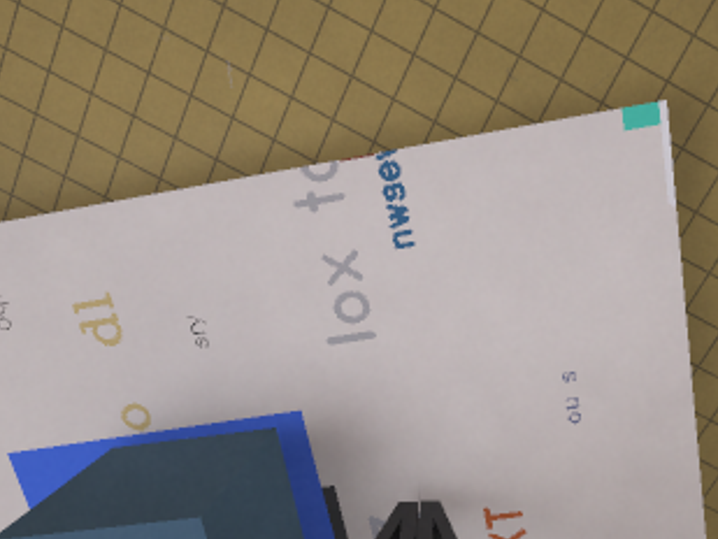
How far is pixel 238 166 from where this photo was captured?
0.149 m

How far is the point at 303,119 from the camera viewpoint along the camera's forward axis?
144 mm

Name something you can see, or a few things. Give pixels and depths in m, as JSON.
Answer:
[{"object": "book", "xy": [191, 321], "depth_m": 0.141}]

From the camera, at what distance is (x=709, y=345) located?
13.3 centimetres

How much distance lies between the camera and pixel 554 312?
12.5cm

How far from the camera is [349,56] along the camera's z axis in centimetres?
14.0

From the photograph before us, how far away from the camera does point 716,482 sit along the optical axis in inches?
5.40
